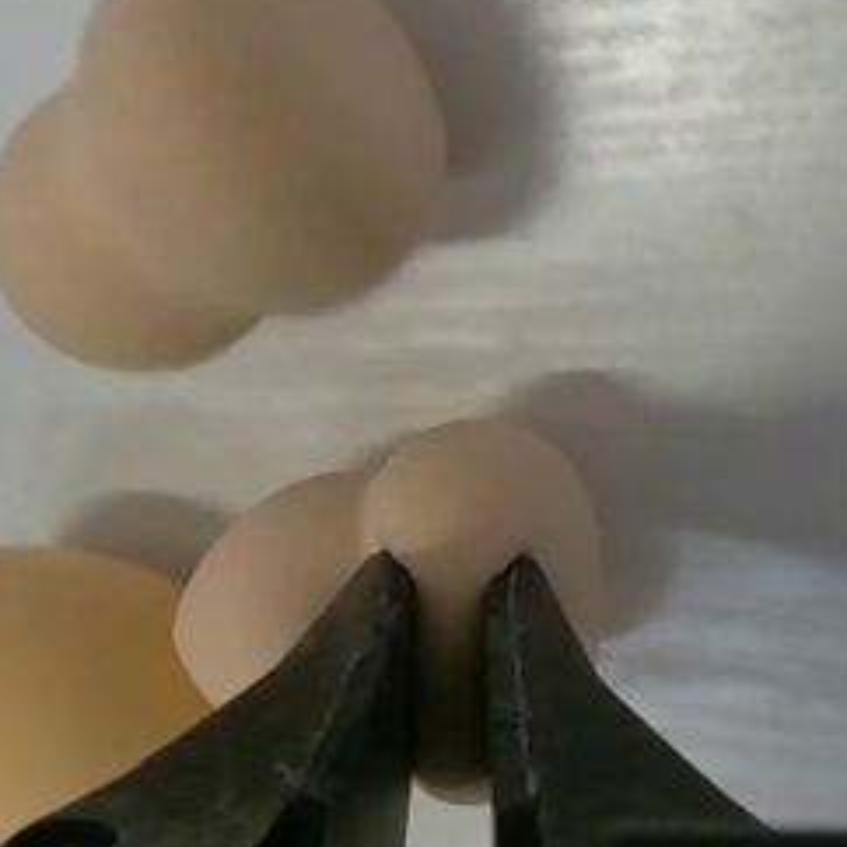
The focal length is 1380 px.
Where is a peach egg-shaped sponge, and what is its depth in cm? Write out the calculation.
Position in the image: (232, 169)
Edge pixels: (74, 73), (386, 273)
Apparent size = sqrt((386 - 74)^2 + (273 - 73)^2) = 371 px
True size ≈ 3.4 cm
Depth = focal length * true size / apparent size = 1380 * 3.4 / 371 = 12.6 cm
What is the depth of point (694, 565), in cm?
15.7
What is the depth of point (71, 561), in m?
0.18
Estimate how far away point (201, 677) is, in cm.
15.8
